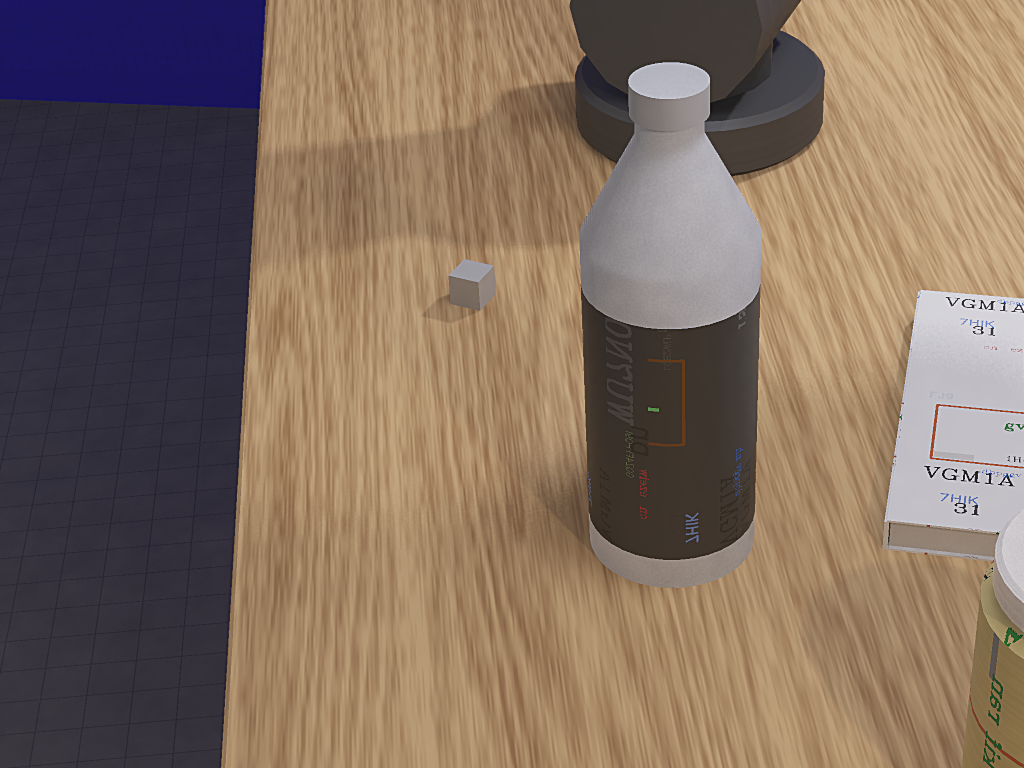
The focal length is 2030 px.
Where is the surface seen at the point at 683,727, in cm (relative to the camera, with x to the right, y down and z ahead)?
(6.5, 13.1, 77.1)

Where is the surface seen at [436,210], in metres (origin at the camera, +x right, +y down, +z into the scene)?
(-0.041, -0.094, 1.103)

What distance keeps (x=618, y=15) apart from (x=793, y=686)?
0.44 meters

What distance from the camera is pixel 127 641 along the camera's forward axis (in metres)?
2.24

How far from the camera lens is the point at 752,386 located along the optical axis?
0.80 m

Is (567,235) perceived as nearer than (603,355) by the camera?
No

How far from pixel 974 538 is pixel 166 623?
1.55 meters

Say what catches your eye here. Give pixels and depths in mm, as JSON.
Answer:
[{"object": "cube", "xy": [472, 284], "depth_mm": 1011}]

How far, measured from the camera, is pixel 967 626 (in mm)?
810

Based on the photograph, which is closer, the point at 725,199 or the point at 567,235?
the point at 725,199

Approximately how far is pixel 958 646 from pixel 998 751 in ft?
0.41

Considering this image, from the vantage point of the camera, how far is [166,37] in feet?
10.63

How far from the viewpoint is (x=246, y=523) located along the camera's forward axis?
0.89m

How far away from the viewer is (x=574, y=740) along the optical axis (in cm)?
76.8

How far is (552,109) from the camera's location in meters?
1.19

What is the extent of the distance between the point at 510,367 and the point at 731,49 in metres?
0.23

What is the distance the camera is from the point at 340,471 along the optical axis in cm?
91.4

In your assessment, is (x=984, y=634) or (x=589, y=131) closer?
(x=984, y=634)
